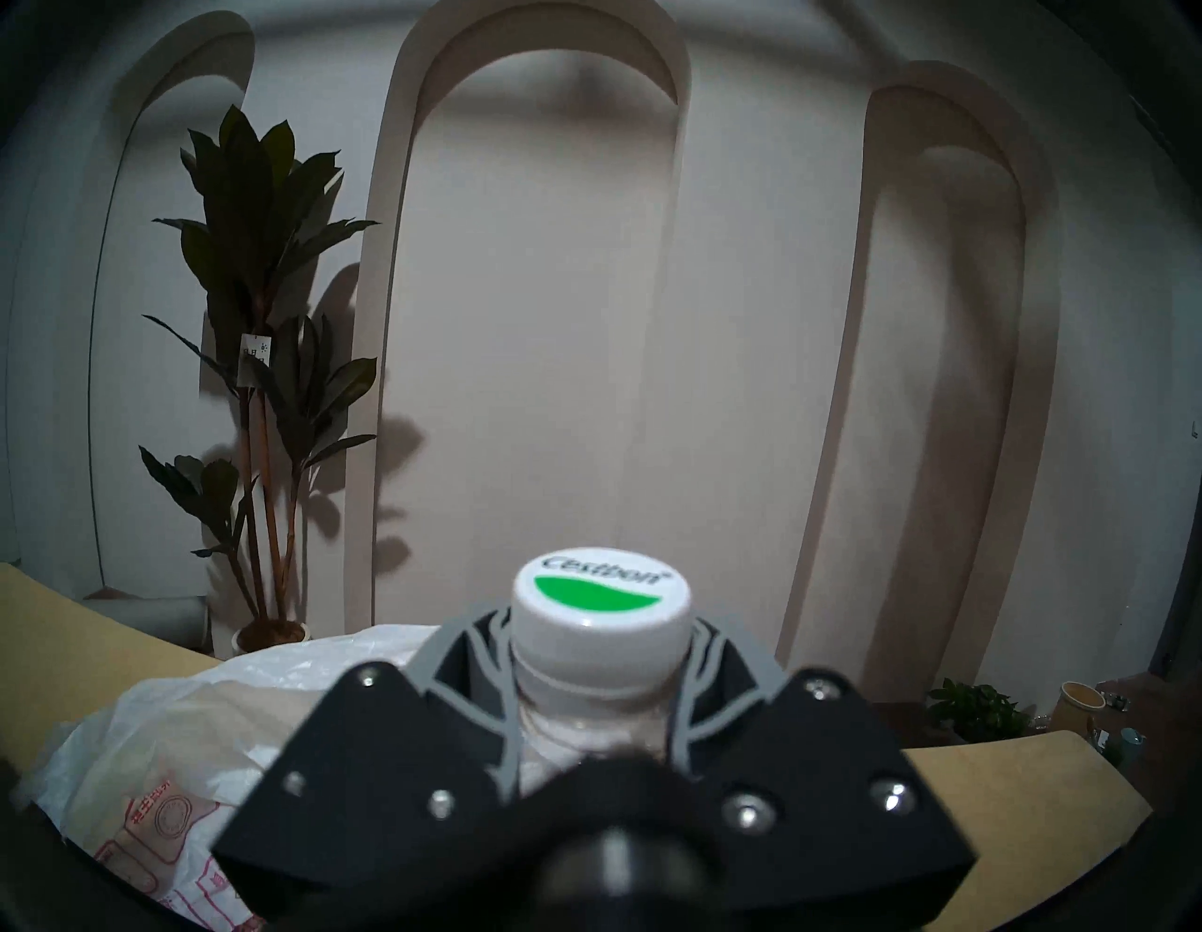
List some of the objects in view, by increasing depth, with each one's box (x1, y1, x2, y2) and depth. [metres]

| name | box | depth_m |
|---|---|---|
| tall green potted plant | [140, 107, 377, 651] | 0.846 |
| small green plant | [928, 678, 1030, 743] | 1.151 |

